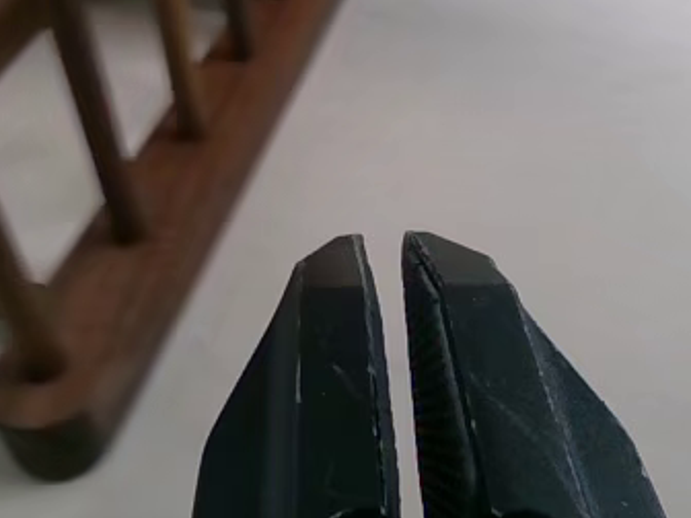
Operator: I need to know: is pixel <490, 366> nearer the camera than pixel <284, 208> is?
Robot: Yes.
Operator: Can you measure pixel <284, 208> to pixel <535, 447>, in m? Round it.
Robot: Roughly 0.15 m.
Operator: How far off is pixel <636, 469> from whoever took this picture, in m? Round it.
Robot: Roughly 0.07 m.
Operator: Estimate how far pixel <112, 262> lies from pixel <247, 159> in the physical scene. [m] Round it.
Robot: Roughly 0.05 m.
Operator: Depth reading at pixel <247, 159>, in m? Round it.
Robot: Roughly 0.21 m.
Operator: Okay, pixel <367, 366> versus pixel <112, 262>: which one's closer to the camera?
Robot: Pixel <367, 366>.
